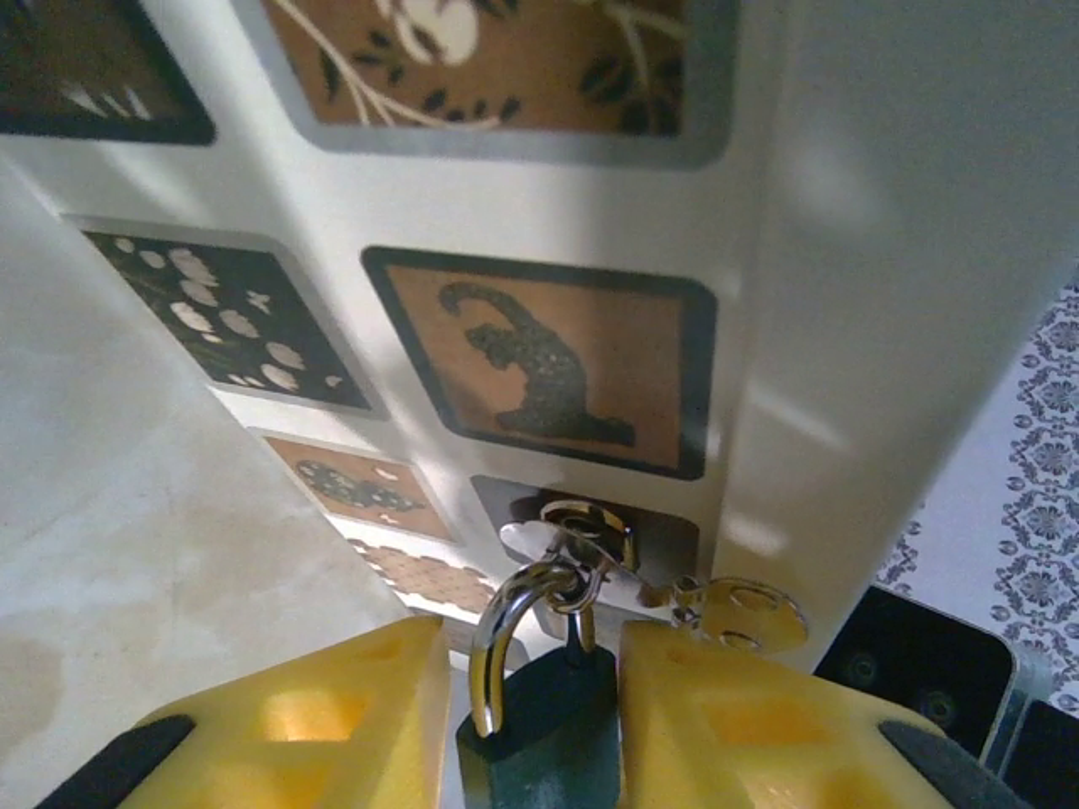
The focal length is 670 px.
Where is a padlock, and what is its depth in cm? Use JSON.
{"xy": [536, 742], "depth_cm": 7.9}
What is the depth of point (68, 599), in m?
0.076
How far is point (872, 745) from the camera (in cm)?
6.0
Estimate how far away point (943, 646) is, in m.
0.154
